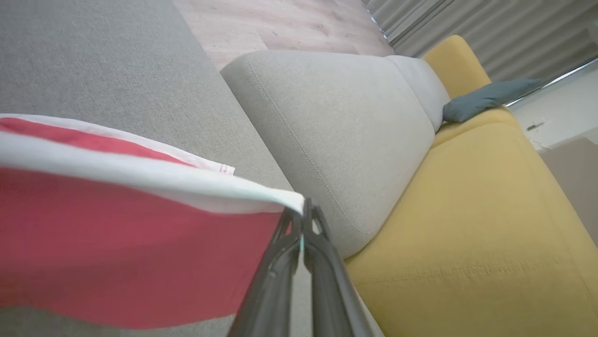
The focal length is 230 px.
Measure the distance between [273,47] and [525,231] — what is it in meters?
1.280

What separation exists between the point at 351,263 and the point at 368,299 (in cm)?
9.8

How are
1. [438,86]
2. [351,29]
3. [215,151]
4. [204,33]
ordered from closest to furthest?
[215,151] → [204,33] → [438,86] → [351,29]

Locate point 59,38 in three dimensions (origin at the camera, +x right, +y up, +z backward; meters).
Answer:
(-0.275, 0.170, -0.245)

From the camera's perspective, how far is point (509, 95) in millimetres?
1249

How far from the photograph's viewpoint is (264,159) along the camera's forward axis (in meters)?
0.391

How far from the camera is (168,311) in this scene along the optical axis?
203 mm

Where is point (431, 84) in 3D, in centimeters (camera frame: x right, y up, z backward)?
(96.6, 74.9, -166.5)

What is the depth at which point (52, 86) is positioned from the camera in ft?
0.732

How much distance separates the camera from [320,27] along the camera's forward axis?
172.5 cm

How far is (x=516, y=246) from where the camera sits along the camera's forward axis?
344 millimetres

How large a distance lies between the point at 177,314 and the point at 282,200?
0.628ft

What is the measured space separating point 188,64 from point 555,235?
63.4 centimetres

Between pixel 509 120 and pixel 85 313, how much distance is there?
166.1 centimetres

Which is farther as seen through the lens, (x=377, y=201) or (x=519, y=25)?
(x=519, y=25)

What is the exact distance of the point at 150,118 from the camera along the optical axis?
10.93 inches

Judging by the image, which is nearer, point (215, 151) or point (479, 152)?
point (215, 151)

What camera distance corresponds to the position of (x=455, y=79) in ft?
6.845

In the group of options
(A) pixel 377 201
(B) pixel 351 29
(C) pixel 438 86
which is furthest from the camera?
(B) pixel 351 29

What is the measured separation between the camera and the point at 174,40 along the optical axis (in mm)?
361

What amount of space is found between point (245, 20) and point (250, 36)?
11.2 centimetres

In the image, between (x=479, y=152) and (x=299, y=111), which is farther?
(x=479, y=152)

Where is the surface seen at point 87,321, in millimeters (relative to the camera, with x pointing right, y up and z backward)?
(-173, -110, -179)
